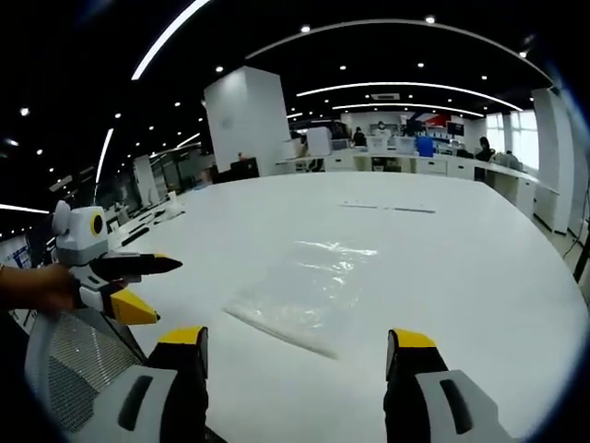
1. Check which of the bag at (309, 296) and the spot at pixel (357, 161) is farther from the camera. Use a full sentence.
Seen from the camera, of the bag at (309, 296) and the spot at pixel (357, 161) the further one is the spot at pixel (357, 161).
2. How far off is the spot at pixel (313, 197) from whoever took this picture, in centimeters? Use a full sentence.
The camera sees the spot at pixel (313, 197) at a depth of 69.4 cm.
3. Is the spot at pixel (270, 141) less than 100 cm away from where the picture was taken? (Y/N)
N
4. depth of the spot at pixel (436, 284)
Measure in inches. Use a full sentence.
The spot at pixel (436, 284) lies at roughly 8.9 in from the camera.
